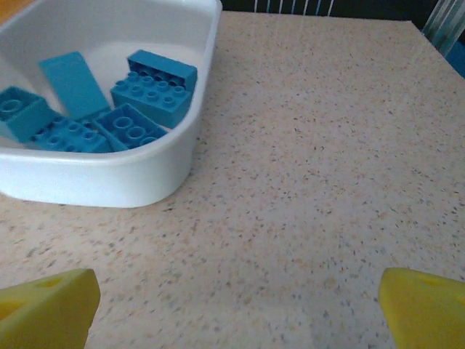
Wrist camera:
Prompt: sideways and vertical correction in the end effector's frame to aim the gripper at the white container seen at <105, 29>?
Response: 14.2 cm to the left and 8.1 cm up

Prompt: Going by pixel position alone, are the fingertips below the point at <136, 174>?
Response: yes

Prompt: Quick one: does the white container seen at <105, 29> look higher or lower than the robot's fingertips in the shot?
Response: higher

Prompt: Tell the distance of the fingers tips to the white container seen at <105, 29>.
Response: 32.3 cm

